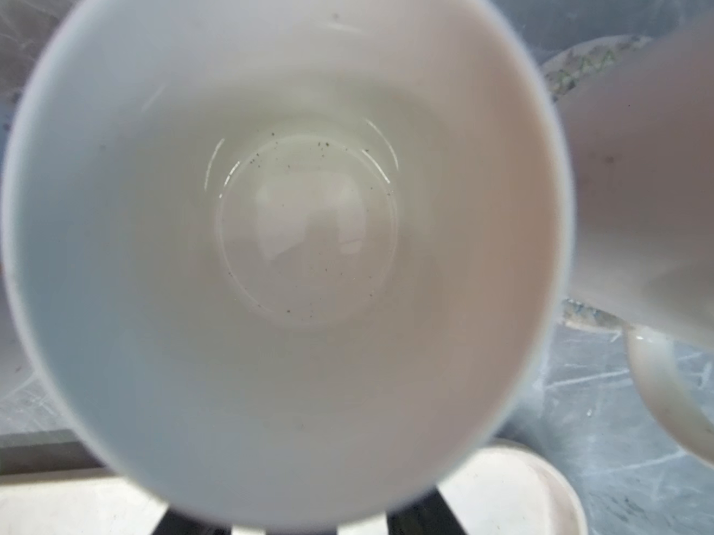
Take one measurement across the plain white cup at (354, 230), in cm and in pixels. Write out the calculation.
Actual size ≈ 8.5 cm
Endpoints: (1, 230), (571, 230)
Size in pixels = 571 - 1 = 570 px
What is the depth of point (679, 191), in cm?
7.2
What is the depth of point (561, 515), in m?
0.147
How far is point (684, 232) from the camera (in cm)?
7.2
